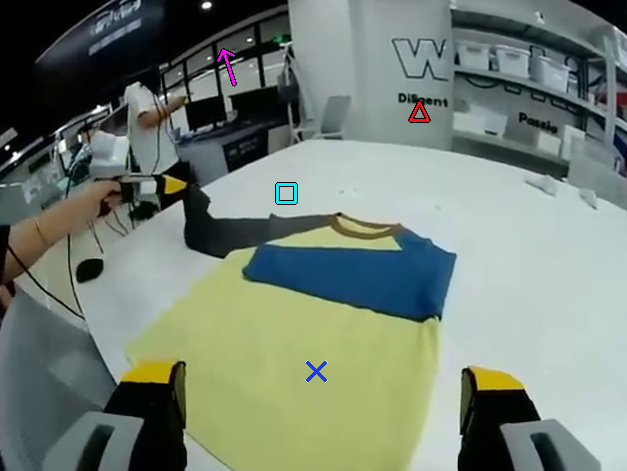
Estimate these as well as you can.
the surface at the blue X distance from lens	9 inches
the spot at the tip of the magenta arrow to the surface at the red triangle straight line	131 inches
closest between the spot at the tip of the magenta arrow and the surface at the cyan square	The surface at the cyan square
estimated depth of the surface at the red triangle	88 inches
